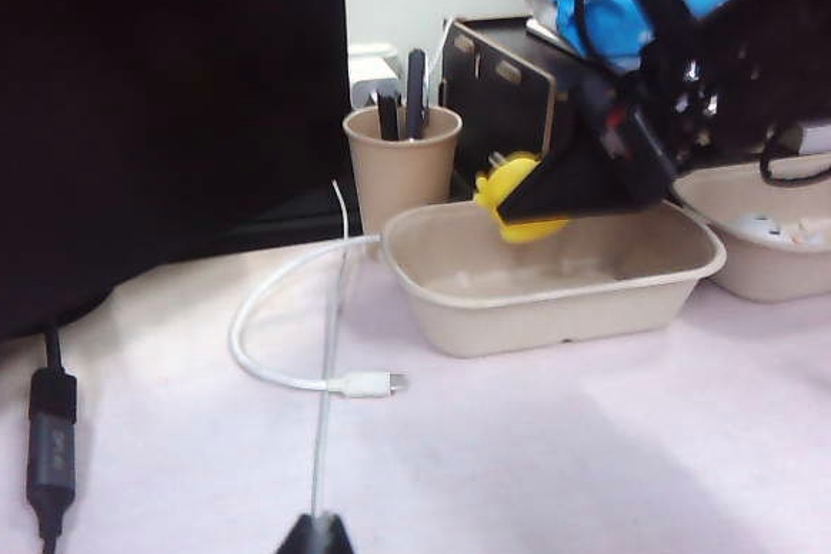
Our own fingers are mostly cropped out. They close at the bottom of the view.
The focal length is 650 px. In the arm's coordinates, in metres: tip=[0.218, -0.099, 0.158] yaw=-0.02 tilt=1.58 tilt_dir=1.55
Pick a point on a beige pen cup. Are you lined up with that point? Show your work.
Beige pen cup: pixel (403, 163)
Where the gripper would land if it went straight down: below the picture
Error right in the picture ≈ 0.017 m
Error up in the picture ≈ 0.310 m
Picture right, in the arm's axes = (cos(yaw), sin(yaw)) = (cos(-0.02), sin(-0.02)) = (1.000, -0.020)
Picture up, in the arm's axes = (-sin(yaw), cos(yaw)) = (0.020, 1.000)
Move = error right × picture right + error up × picture up = 0.017 × (1.000, -0.020) + 0.310 × (0.020, 1.000) = (0.023, 0.310) m
Target = tip + move = (0.218, -0.099) + (0.023, 0.310) = (0.241, 0.211) m
Distance to move = √(0.023² + 0.310²) = 0.311 m
Lined up (within 0.02 m)? 0.311 ≥ 0.02, so no
